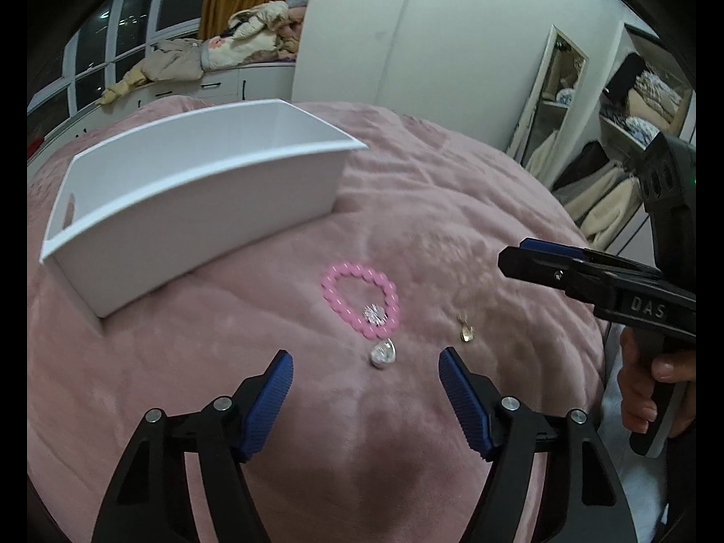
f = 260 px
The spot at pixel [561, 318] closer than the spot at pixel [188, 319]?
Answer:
No
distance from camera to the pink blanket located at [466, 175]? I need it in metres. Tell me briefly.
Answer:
Estimated at 0.38 m.
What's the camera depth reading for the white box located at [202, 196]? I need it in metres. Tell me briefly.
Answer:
0.15 m from the camera.
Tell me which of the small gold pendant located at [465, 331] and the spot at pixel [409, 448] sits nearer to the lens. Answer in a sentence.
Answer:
It looks like the spot at pixel [409, 448] is nearer.
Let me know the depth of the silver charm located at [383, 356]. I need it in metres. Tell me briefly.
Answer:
Looks like 0.20 m.
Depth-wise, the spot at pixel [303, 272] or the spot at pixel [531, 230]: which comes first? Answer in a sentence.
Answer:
I'd say the spot at pixel [303, 272].
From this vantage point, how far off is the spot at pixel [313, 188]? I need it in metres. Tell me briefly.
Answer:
0.23 m or so.
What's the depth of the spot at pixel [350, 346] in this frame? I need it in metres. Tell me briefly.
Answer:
About 0.20 m from the camera.
